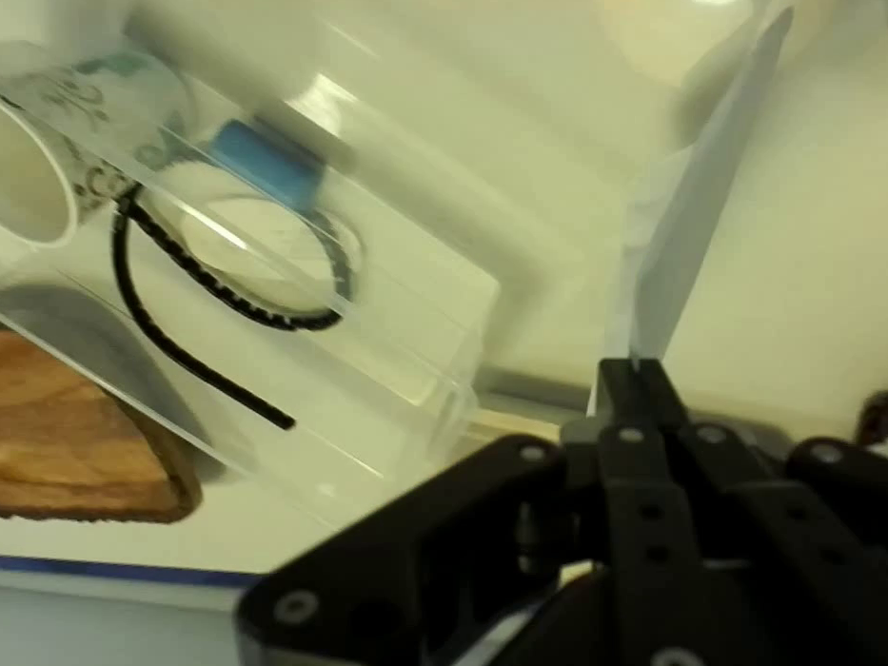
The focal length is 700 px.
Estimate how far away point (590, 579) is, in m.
0.094
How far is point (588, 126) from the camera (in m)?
0.373
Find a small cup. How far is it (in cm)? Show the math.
Pixel: (29, 178)
Endpoints: (50, 69), (80, 224)
Size in the image = sqrt((80 - 50)^2 + (224 - 69)^2) = 158 px
Real size: about 8.8 cm
Depth = focal length * real size / size in the image = 700 * 8.8 / 158 = 39.0 cm
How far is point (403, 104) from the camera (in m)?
0.404
